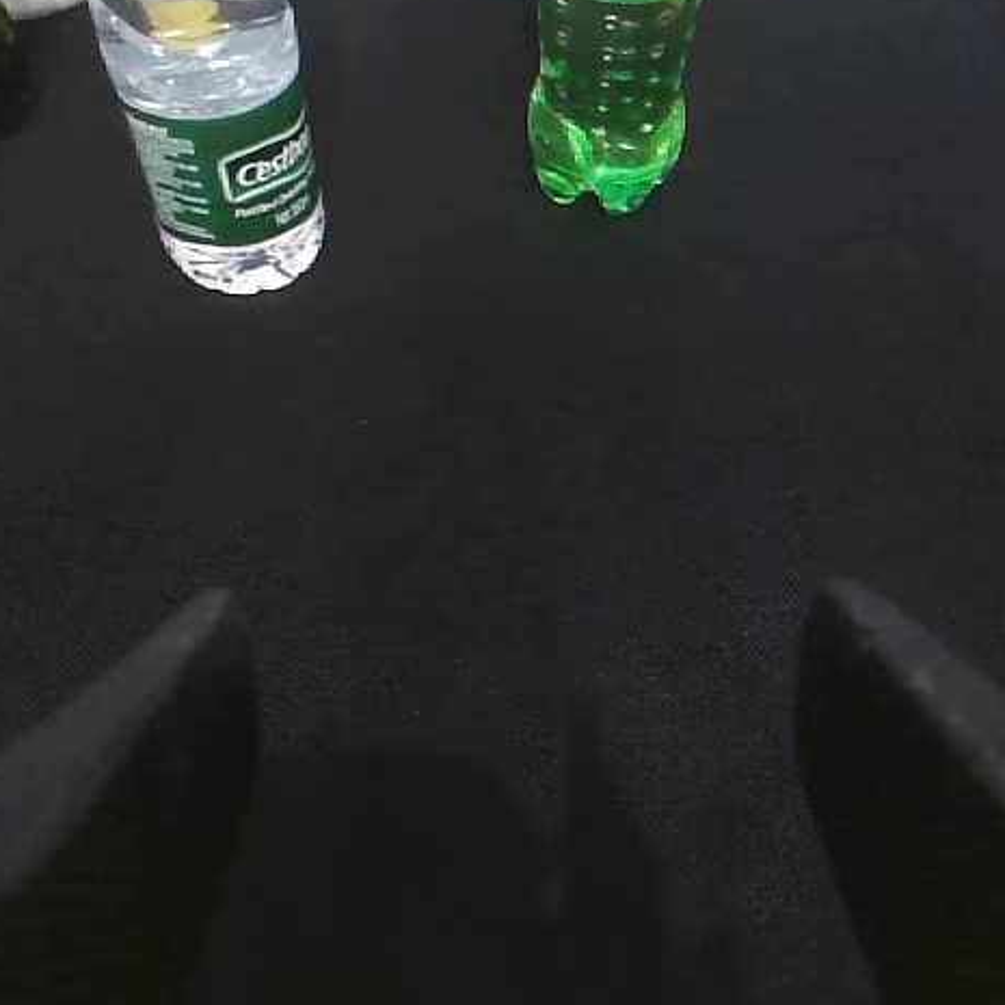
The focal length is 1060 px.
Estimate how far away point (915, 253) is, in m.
0.40
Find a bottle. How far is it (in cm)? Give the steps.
Pixel: (197, 42)
Edges: (135, 136), (306, 110)
Size in the image = √((306 − 135)² + (136 − 110)²) = 173 px
Real size ≈ 5.1 cm
Distance = focal length × real size ÷ size in the image = 1060 × 5.1 ÷ 173 = 31.2 cm
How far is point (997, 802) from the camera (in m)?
0.08
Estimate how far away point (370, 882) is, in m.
0.26
